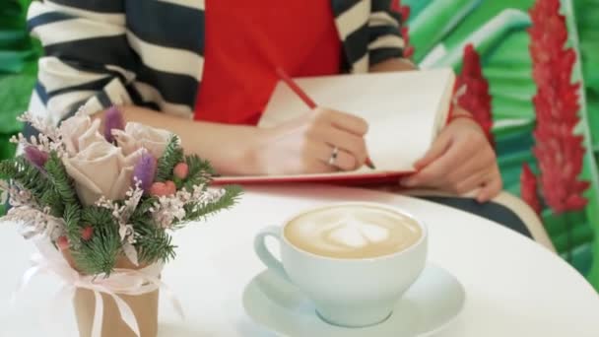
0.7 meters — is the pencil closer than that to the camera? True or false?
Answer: false
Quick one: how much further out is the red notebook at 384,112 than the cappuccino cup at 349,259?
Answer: 0.384 meters
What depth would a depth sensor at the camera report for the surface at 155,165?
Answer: 0.779 meters
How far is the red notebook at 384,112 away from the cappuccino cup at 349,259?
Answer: 0.405 meters
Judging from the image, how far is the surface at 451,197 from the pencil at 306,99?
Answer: 0.177 meters
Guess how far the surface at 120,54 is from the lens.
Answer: 1.222 meters
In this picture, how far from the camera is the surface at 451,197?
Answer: 1.171 meters
